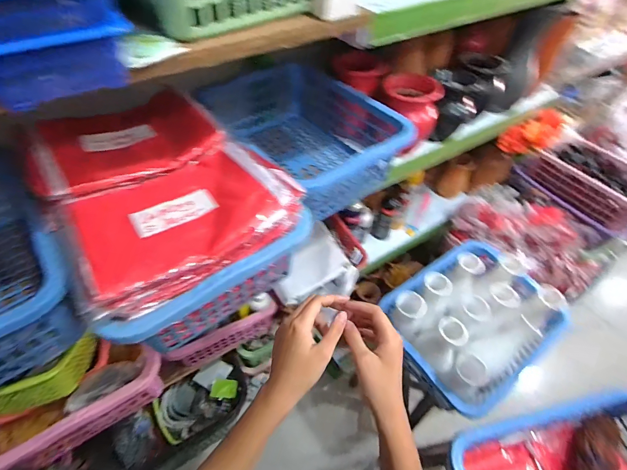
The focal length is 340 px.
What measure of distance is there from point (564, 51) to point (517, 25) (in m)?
0.412

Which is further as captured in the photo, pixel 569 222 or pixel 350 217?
pixel 569 222

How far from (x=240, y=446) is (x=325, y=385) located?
1.147 meters

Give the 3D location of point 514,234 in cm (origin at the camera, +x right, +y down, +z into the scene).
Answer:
(68.1, -0.1, 114.3)

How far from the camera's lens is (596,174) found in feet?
4.075

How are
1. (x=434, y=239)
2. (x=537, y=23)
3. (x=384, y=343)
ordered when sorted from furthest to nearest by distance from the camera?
(x=434, y=239)
(x=537, y=23)
(x=384, y=343)

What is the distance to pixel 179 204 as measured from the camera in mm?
466

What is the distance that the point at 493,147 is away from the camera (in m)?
1.181

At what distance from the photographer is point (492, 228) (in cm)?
117.5

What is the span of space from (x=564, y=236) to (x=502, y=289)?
0.482 m

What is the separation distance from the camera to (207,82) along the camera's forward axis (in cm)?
79.2

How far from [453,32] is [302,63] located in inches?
14.80

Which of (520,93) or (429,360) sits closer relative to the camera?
(429,360)

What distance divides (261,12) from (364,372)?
0.448 metres

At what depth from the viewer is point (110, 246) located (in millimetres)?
397

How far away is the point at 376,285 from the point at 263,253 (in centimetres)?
102.1

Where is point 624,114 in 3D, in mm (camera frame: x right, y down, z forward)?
(1426, -551, 1545)

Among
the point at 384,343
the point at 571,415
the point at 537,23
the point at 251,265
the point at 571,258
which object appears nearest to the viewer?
the point at 384,343

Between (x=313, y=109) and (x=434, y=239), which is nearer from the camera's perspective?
(x=313, y=109)

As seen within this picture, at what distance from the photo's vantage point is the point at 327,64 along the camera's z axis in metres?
0.877

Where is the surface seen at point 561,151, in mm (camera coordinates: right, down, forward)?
(988, -333, 1343)

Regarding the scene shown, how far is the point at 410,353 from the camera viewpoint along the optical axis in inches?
30.45

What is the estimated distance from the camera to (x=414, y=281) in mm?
863
